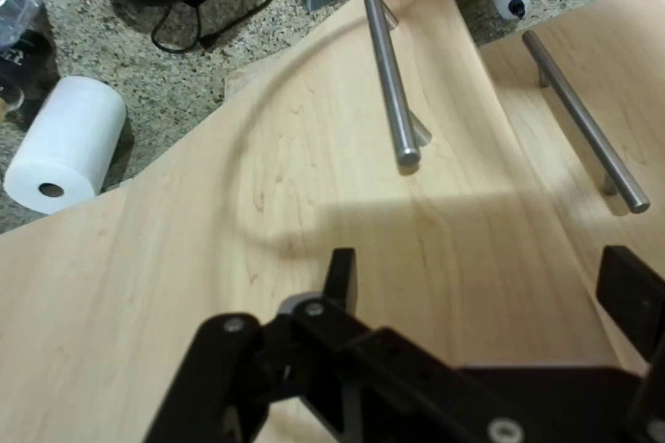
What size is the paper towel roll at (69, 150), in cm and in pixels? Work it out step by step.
True size ≈ 31.7 cm
Edge pixels: (36, 210), (106, 84)
Size in pixels = √((106 - 36)² + (210 - 84)²) = 144 px
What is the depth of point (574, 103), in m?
0.342
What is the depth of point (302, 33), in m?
1.020
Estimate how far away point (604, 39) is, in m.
0.398
